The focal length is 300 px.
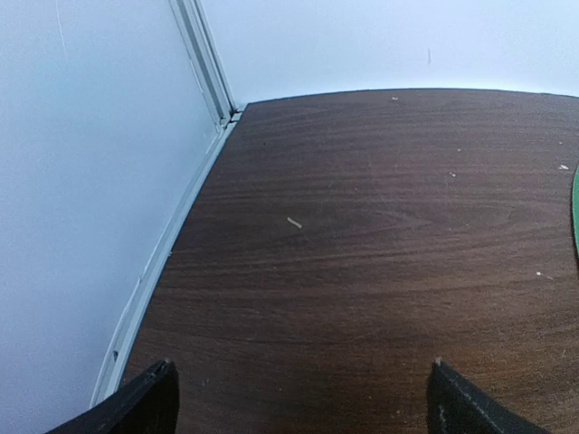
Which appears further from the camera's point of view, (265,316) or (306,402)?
(265,316)

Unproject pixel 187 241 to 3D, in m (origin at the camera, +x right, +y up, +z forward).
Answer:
(-0.092, -0.013, 0.243)

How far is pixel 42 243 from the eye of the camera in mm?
167

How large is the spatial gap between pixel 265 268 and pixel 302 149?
142mm

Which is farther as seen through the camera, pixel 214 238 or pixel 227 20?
pixel 227 20

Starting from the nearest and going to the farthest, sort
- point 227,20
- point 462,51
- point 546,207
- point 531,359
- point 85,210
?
point 531,359, point 546,207, point 85,210, point 462,51, point 227,20

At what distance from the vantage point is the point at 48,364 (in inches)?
6.08

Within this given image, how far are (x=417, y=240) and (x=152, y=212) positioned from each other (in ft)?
0.837

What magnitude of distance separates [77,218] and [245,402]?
190mm

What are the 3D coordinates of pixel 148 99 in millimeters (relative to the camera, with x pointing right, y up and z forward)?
(-166, 142, 292)

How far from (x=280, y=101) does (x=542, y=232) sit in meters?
0.347

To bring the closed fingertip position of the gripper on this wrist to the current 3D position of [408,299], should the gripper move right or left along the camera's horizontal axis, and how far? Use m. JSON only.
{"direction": "right", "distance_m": 0.065}

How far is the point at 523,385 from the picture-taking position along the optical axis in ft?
0.384

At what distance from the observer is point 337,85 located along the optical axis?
0.405 meters

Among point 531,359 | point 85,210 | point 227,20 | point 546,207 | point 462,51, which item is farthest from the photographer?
point 227,20

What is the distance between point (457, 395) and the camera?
70 mm

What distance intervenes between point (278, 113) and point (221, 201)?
0.534ft

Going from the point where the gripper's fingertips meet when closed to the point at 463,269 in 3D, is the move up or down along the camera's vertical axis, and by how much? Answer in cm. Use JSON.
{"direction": "up", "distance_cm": 2.5}

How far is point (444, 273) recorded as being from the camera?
17.6 cm

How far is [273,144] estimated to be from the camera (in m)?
0.318

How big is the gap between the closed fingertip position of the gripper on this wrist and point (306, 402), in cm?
6.4

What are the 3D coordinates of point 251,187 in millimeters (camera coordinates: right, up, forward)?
(-41, 35, 274)

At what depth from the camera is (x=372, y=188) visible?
0.789 ft

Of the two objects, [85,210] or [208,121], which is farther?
[208,121]

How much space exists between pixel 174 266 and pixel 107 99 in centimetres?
17.3

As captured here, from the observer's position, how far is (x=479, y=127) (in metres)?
0.275

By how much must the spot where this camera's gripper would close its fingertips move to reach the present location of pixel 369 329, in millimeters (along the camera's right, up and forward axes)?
(40, -6, 71)
